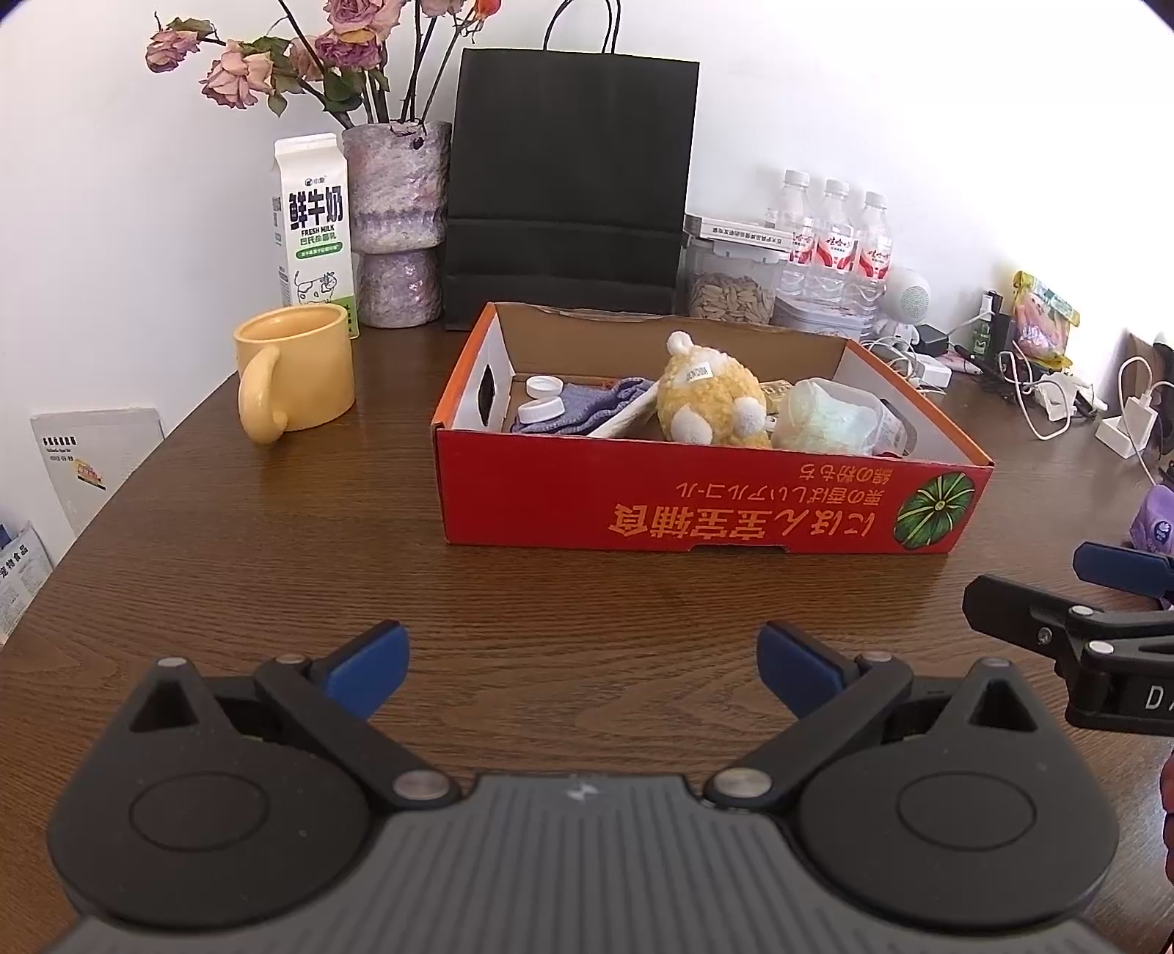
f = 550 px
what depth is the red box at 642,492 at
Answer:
I'd say 26.5 cm.
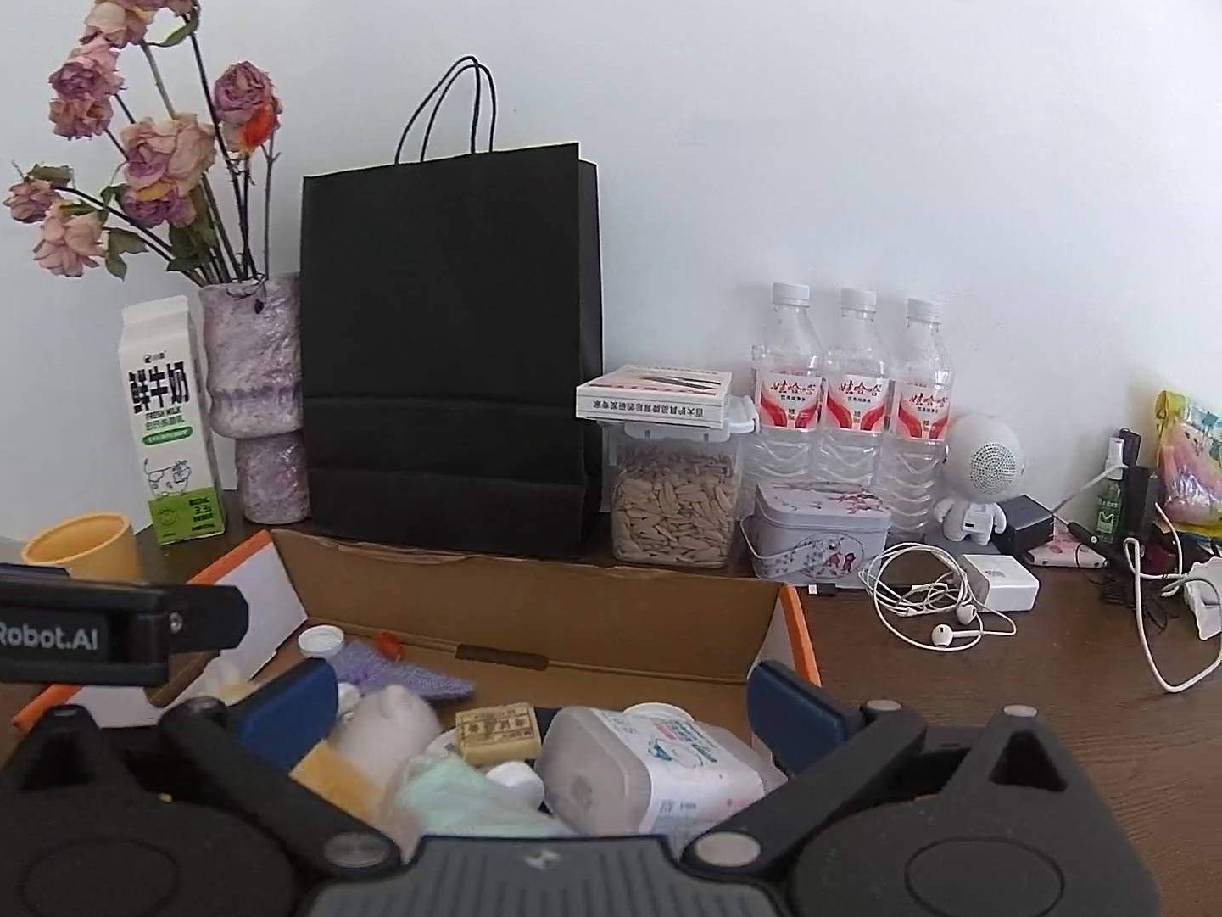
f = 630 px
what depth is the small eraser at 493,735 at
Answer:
I'd say 23.0 cm.
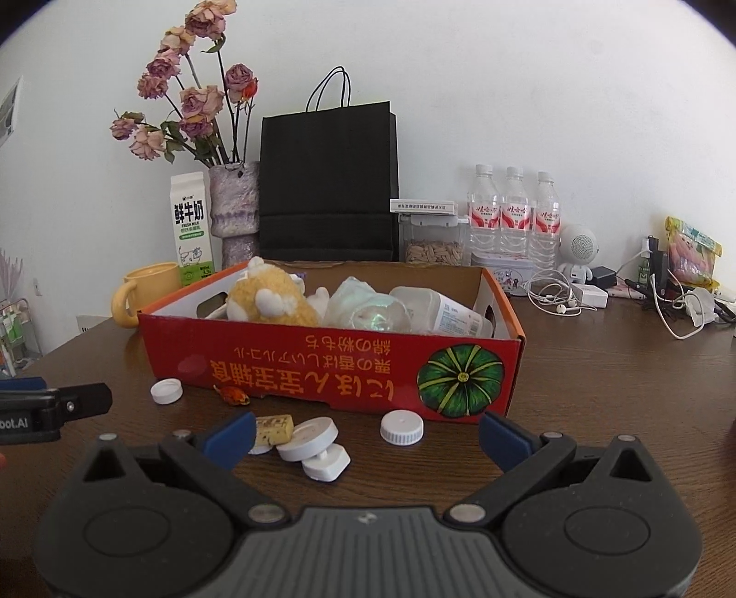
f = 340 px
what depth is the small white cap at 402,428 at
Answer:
I'd say 22.1 cm.
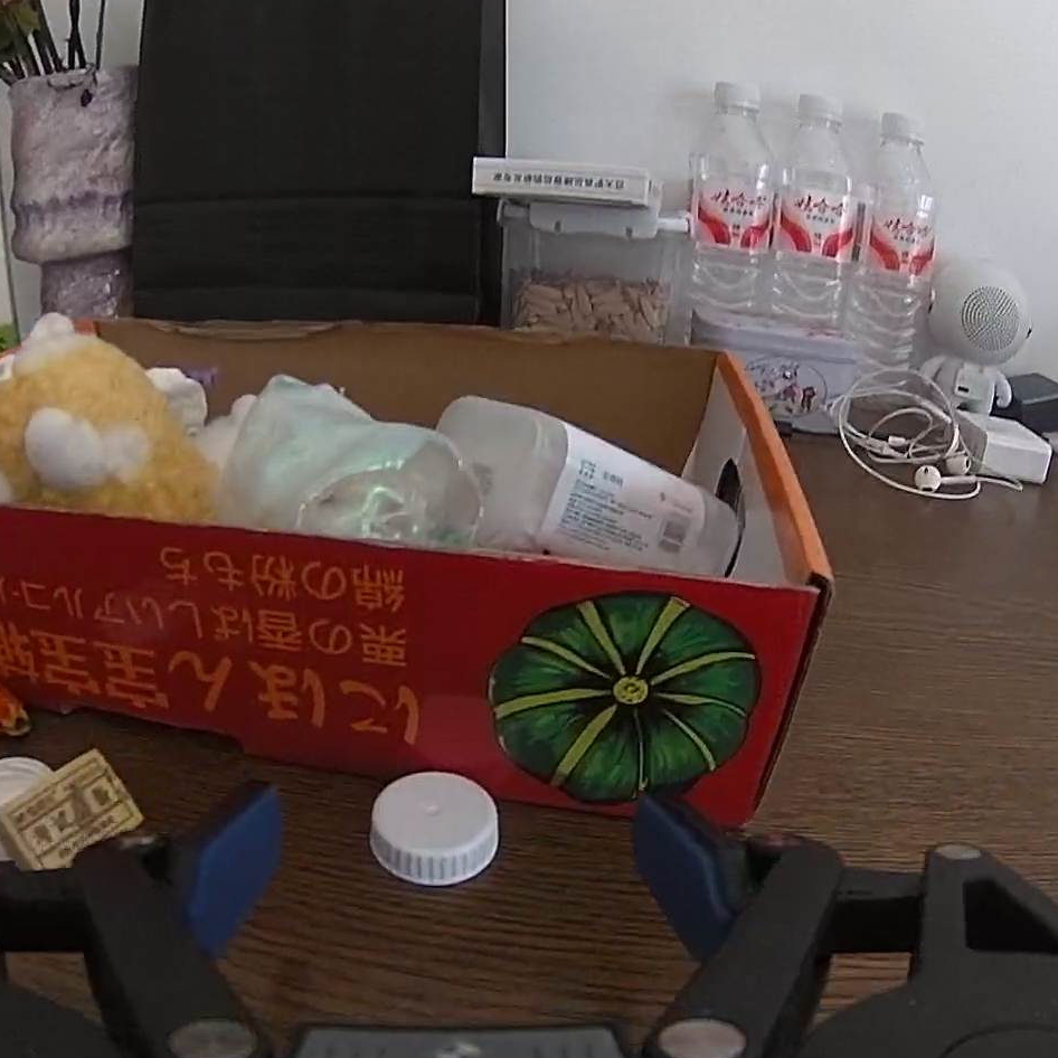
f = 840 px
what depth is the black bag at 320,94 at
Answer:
I'd say 45.9 cm.
